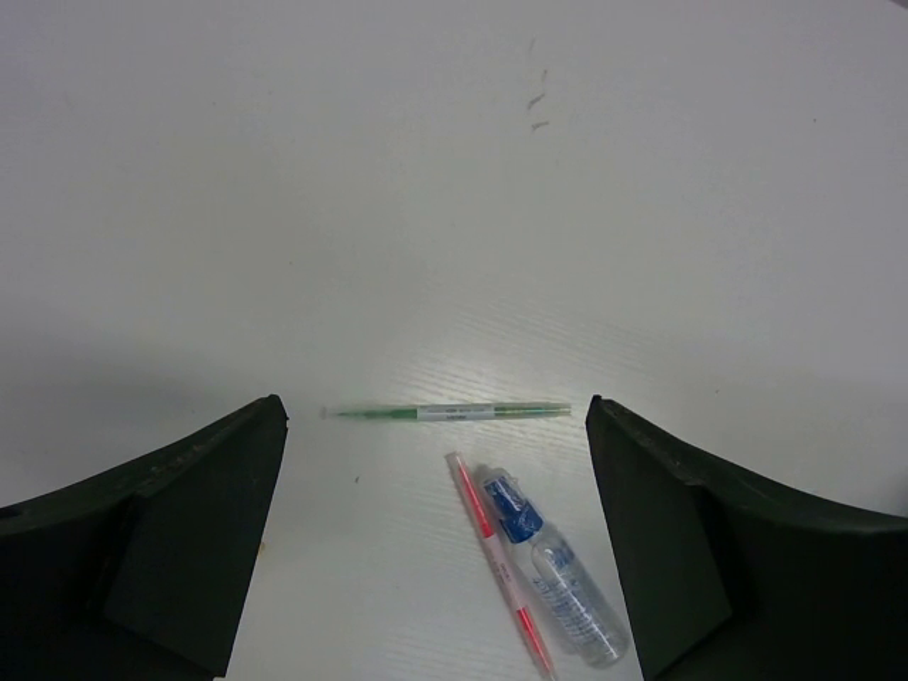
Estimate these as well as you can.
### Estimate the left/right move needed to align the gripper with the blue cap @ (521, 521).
4.3 cm right.

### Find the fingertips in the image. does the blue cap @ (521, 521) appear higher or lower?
Lower.

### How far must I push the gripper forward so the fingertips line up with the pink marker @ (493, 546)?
Around 3.9 cm.

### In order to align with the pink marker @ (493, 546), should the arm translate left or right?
Right.

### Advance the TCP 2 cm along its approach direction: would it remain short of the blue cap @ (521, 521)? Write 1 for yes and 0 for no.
1

